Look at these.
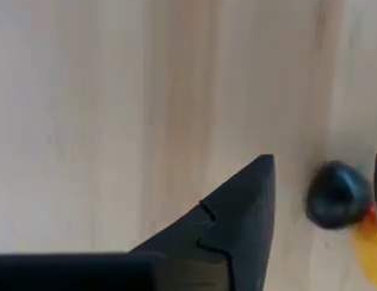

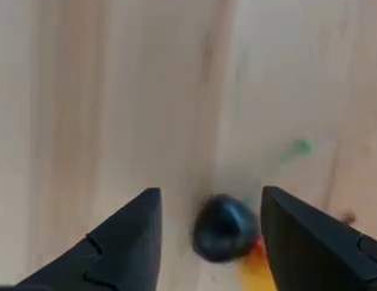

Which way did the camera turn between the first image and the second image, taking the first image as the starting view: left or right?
Right.
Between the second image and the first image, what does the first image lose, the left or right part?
Right.
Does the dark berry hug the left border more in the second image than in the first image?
Yes.
